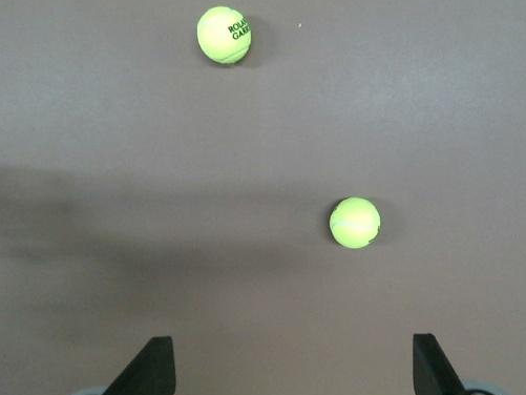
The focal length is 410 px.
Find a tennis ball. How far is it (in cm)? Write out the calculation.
Position in the image: (224, 29)
Edges: (223, 6), (223, 63)
Size in the image = 63 - 6 = 57 px
True size: about 6.7 cm
Distance = focal length * true size / size in the image = 410 * 6.7 / 57 = 48.2 cm
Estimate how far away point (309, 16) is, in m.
0.548
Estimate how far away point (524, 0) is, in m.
0.534
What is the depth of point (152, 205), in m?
0.595
